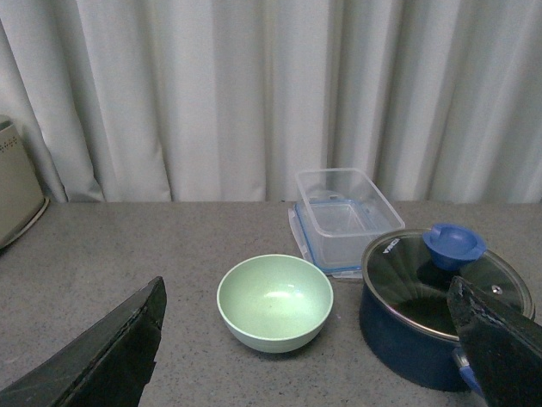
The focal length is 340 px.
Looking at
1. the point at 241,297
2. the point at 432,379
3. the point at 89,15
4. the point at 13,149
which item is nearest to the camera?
the point at 432,379

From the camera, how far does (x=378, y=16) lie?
0.54 metres

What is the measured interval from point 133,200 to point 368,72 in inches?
19.96

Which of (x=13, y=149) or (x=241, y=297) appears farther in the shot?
(x=13, y=149)

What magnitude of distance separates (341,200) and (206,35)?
15.11 inches

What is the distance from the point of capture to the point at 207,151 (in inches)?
25.26

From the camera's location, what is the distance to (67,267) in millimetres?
525

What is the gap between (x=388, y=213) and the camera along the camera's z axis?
1.759 ft

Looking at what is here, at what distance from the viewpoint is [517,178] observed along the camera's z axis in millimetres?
685

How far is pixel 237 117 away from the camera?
607mm

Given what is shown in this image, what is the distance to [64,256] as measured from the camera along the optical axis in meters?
0.55

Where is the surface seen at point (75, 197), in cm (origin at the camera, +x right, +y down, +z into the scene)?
(-39.1, -1.2, 68.2)

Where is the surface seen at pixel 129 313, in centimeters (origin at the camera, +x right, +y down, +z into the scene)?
(-3.4, 2.6, 8.1)

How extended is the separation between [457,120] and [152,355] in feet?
2.34

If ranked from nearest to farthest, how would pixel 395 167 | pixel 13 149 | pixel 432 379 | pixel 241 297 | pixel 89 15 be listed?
pixel 432 379
pixel 241 297
pixel 89 15
pixel 13 149
pixel 395 167

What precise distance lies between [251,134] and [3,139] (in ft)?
1.34

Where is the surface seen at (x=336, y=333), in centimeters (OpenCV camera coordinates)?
(8.0, 15.8, 41.2)

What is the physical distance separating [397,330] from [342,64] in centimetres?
45.7

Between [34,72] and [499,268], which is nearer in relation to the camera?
[499,268]

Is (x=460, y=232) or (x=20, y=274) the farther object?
(x=20, y=274)

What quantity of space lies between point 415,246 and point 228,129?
0.38 metres

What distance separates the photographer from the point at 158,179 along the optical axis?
66.8cm

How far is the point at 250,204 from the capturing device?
2.243ft
